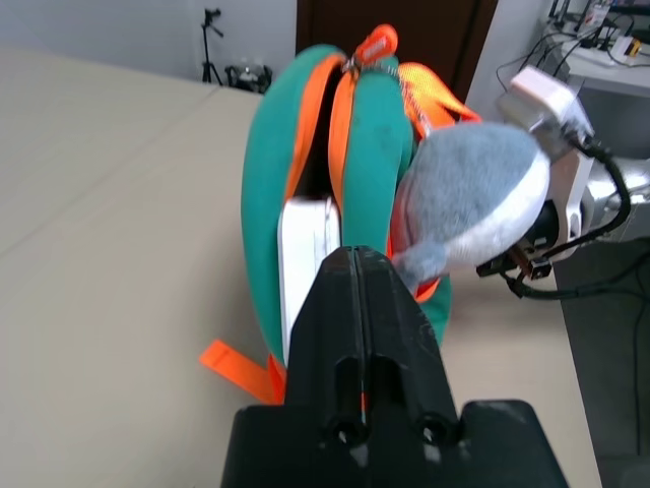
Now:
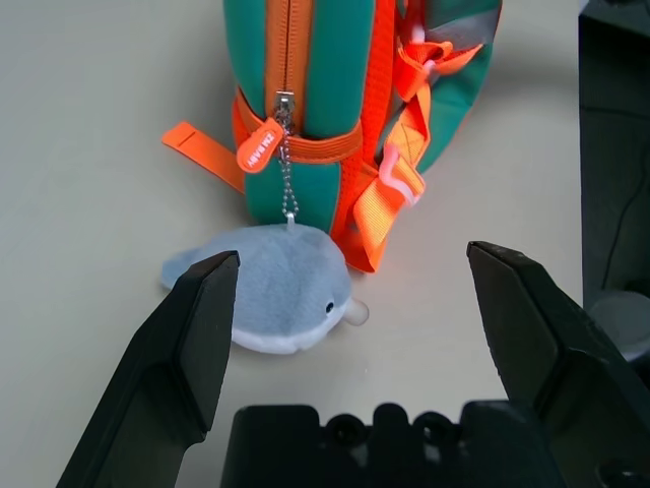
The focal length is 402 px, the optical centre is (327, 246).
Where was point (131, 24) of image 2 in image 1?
[172, 254]
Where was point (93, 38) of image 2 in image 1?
[143, 270]
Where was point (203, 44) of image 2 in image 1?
[231, 263]
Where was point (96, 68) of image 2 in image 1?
[145, 299]
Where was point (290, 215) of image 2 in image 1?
hidden
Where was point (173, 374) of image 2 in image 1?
on the gripper
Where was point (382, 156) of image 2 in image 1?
hidden
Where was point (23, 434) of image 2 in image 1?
out of view
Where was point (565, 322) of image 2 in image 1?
on the gripper
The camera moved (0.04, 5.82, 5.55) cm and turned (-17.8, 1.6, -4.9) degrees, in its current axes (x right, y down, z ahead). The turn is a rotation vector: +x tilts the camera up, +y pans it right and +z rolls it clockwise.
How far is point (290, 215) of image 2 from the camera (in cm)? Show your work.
In image 1: hidden, so can't triangulate
Depth by eye ≈ 22.7 cm
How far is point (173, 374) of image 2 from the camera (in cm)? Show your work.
In image 1: it moves with the camera, so can't triangulate
Depth by eye ≈ 7.8 cm
